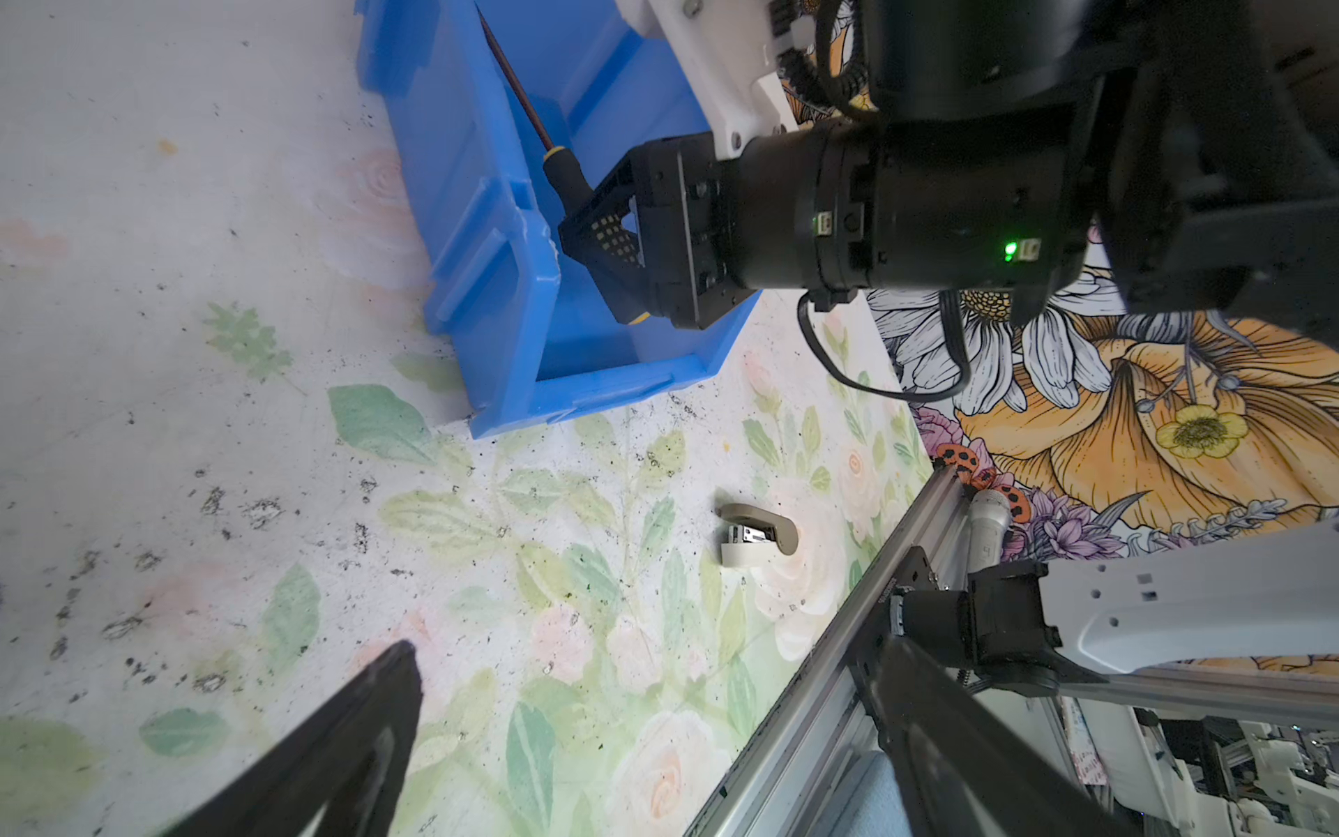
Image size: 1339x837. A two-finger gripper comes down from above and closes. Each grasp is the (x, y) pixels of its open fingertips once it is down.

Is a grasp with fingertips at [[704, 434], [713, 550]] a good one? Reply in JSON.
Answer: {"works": false, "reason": "misses"}

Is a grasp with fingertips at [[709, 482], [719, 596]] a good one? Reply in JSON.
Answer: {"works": false, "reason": "slips"}

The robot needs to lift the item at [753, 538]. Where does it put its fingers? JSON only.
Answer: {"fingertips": [[745, 491], [751, 582]]}

